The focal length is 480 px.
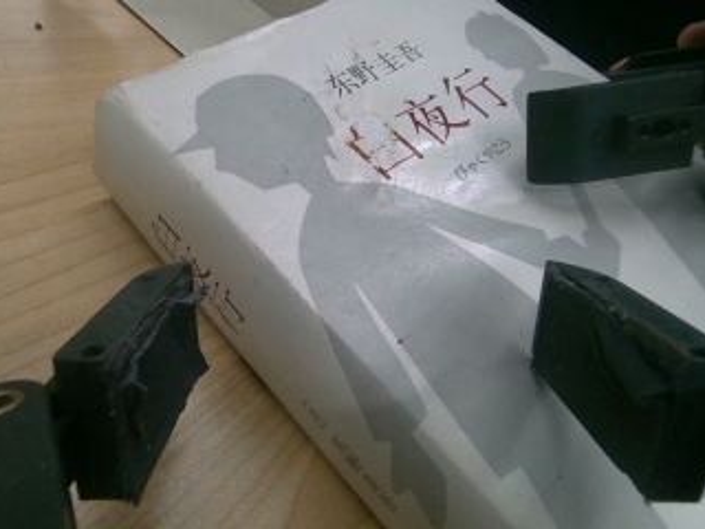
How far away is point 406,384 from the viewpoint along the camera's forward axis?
0.100 m

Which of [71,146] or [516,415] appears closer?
[516,415]

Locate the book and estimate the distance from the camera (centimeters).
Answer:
(375,221), 12.2 centimeters

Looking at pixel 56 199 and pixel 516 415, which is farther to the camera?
pixel 56 199

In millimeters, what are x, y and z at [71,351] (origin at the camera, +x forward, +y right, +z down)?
(60, -37, 11)

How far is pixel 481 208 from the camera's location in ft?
0.408

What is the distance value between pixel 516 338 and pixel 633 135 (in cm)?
5.1

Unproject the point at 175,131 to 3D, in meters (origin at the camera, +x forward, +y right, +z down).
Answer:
(0.121, -0.046, -0.035)

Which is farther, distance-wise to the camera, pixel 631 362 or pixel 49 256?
pixel 49 256

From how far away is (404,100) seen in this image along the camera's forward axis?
0.482 feet

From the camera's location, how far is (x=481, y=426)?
3.87 inches

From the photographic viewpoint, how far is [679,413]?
0.065 meters

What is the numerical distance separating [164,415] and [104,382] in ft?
0.065

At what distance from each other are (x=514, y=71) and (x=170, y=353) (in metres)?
0.145

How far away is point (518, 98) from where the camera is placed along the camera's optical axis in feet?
0.514

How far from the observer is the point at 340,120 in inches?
5.40

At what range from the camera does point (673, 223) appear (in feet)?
0.463

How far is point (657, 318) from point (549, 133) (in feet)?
0.177
